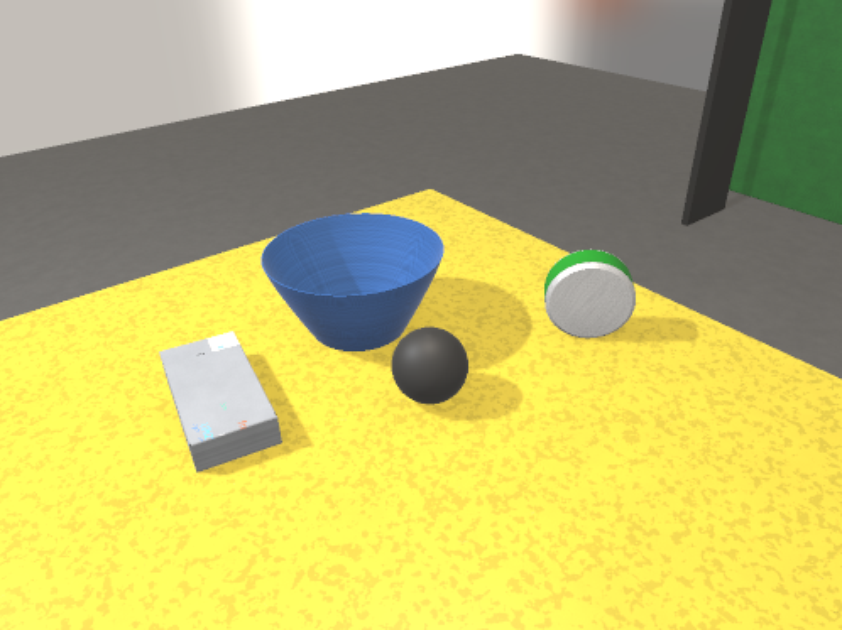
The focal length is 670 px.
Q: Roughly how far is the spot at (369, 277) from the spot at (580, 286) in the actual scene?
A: 23.2 centimetres
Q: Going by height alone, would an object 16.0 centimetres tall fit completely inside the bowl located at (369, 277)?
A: no
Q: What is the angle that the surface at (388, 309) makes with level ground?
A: 66°
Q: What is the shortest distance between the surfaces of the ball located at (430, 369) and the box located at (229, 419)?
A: 10.3 centimetres
